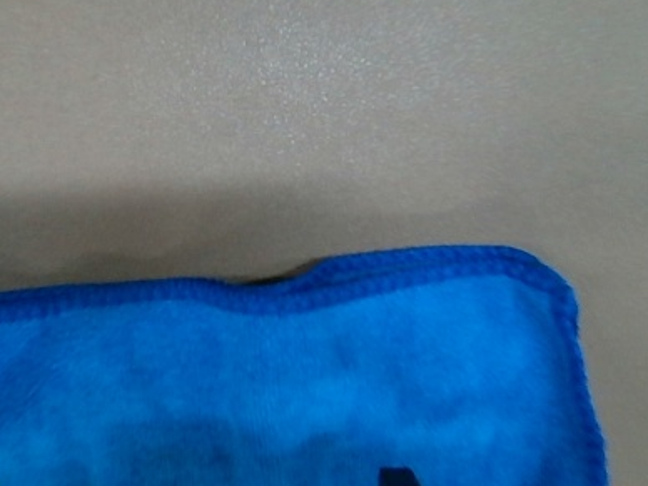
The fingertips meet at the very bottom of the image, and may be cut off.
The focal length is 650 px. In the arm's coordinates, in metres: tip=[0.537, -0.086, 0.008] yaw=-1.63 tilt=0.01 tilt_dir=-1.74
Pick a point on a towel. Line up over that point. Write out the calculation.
Towel: at (184, 438)
Going straight down, the gripper lands at: (190, 464)
Error right in the picture ≈ 0.000 m
Error up in the picture ≈ 0.007 m
Picture right, in the arm's axes = (cos(yaw), sin(yaw)) = (cos(-1.63), sin(-1.63)) = (-0.059, -0.998)
Picture up, in the arm's axes = (-sin(yaw), cos(yaw)) = (0.998, -0.059)
Move = error right × picture right + error up × picture up = 0.000 × (-0.059, -0.998) + 0.007 × (0.998, -0.059) = (0.007, 0.000) m
Goal = tip + move = (0.537, -0.086) + (0.007, 0.000) = (0.544, -0.086) m
Distance to move = √(0.007² + 0.000²) = 0.007 m
Lined up to begin with (within 0.02 m)? 0.007 < 0.02, so yes
